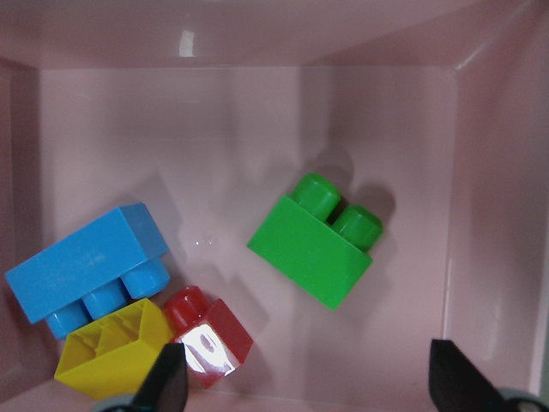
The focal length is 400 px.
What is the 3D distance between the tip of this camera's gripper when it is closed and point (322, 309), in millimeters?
95

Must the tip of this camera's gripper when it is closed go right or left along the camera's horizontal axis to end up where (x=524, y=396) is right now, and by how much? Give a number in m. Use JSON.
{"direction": "right", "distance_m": 0.053}

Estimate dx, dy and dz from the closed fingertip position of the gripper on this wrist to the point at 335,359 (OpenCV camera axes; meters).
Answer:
(0.026, 0.040, 0.095)

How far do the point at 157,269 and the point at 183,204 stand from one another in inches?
1.75

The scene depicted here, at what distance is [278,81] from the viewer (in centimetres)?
24.3

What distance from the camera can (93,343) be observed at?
0.782 feet

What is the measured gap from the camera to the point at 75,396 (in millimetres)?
238

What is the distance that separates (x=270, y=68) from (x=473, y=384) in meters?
0.197

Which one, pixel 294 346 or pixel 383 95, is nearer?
pixel 383 95

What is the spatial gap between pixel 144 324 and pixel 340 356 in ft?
0.402

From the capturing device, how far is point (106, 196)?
0.263 metres

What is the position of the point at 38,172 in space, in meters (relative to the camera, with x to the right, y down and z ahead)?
(-0.160, -0.022, 0.268)

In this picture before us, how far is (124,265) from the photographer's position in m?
0.229

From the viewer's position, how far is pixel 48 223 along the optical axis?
269 millimetres

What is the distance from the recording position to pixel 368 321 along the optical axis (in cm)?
25.1

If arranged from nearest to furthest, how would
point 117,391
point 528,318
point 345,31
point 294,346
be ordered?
point 528,318, point 345,31, point 117,391, point 294,346

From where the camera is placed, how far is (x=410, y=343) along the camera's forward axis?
0.249m

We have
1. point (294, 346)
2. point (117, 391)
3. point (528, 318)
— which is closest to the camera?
point (528, 318)

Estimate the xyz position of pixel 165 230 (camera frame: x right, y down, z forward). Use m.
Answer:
(-0.073, 0.016, 0.261)

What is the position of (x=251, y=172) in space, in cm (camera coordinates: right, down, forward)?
(-1.5, -2.1, 25.1)

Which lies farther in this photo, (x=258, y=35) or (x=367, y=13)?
(x=258, y=35)

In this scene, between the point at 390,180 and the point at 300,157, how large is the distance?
0.185 ft

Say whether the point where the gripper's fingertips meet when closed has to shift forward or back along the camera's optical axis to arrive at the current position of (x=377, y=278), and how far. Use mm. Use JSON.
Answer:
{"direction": "forward", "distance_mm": 87}

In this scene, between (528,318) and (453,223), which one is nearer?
(528,318)

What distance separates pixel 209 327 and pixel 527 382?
0.160 m

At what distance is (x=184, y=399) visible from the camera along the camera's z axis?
142mm

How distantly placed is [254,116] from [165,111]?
0.189 feet
